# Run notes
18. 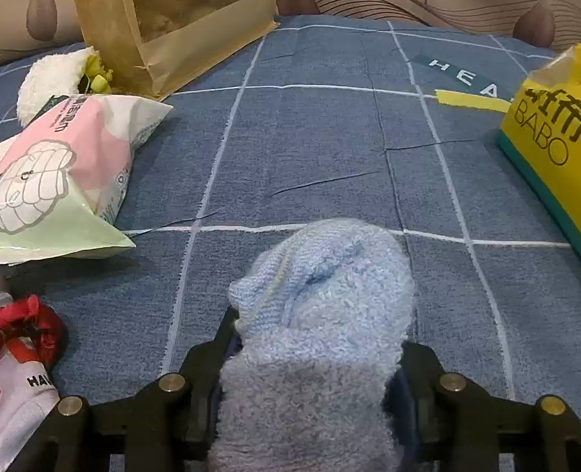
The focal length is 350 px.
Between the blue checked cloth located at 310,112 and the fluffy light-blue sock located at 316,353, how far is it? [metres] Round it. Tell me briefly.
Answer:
About 0.16 meters apart.
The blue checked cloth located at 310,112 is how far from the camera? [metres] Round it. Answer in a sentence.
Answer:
The camera is 0.20 meters from the blue checked cloth located at 310,112.
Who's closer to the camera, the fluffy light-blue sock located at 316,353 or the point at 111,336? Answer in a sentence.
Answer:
The fluffy light-blue sock located at 316,353 is in front.
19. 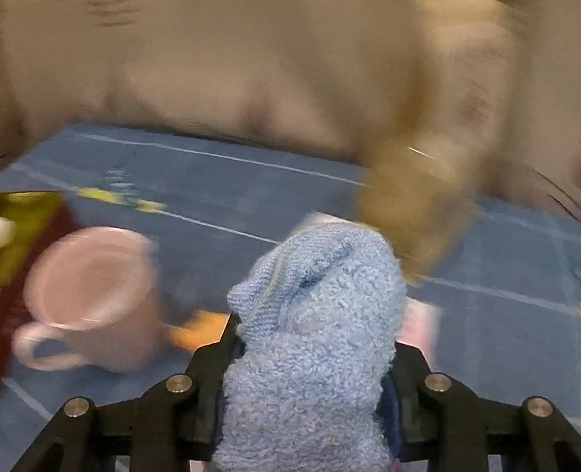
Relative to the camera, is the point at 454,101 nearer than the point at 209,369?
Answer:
no
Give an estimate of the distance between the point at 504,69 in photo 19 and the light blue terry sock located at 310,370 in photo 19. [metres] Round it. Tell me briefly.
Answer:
Somewhere around 0.34 meters.
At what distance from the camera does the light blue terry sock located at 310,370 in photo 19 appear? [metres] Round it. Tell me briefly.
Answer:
0.07 meters or so.
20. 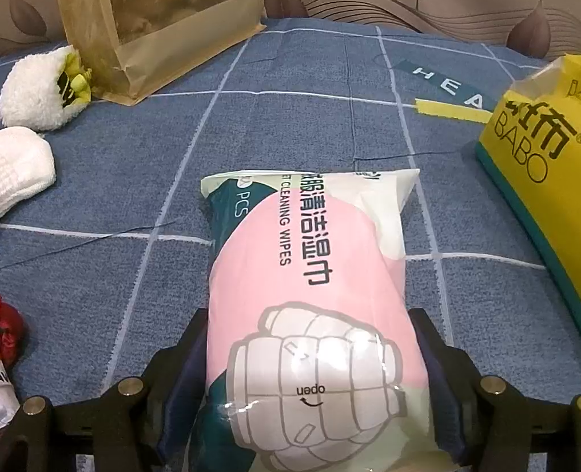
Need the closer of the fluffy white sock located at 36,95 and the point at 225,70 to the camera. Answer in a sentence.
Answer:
The fluffy white sock located at 36,95 is closest.
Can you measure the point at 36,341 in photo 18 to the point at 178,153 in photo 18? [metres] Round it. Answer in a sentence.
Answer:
I get 0.12 meters.
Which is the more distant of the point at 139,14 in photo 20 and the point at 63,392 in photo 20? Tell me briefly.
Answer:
The point at 139,14 in photo 20, I'd say.
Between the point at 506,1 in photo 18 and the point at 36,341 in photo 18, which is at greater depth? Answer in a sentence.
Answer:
The point at 506,1 in photo 18 is the more distant one.
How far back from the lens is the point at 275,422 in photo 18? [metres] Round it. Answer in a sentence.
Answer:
It's 0.07 meters away.
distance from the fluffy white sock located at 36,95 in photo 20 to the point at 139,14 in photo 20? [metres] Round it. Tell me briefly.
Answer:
roughly 0.09 meters
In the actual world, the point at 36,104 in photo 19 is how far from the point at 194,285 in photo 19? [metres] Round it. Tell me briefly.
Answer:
Approximately 0.58 meters.
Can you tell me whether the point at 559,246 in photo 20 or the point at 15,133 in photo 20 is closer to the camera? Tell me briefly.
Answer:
Closer: the point at 559,246 in photo 20
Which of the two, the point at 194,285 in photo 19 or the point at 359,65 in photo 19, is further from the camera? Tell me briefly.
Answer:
The point at 359,65 in photo 19, by depth.
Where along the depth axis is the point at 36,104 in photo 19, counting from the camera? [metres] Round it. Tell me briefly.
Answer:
About 0.54 meters from the camera.
